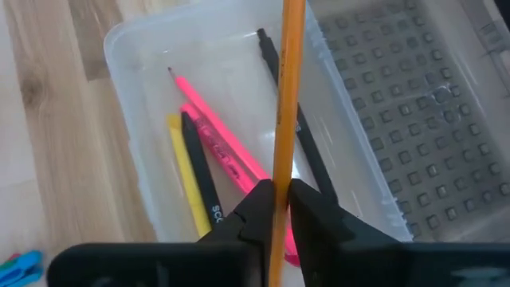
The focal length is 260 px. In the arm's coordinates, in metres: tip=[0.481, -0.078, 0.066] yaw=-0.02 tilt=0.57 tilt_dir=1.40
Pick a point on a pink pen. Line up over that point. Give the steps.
Pink pen: pixel (215, 143)
Going straight down, the gripper lands at: (259, 192)
Offset right in the picture ≈ -0.031 m
Offset up in the picture ≈ 0.032 m
Picture right, in the arm's axes = (cos(yaw), sin(yaw)) = (cos(-0.02), sin(-0.02)) = (1.000, -0.020)
Picture up, in the arm's axes = (-sin(yaw), cos(yaw)) = (0.020, 1.000)
Move = offset right × picture right + offset up × picture up = -0.031 × (1.000, -0.020) + 0.032 × (0.020, 1.000) = (-0.030, 0.033) m
Target = tip + move = (0.481, -0.078) + (-0.030, 0.033) = (0.451, -0.045) m
Length of the move = √((-0.030)² + 0.033²) = 0.045 m
Lined up before the move (within 0.02 m)? 0.045 ≥ 0.02, so no
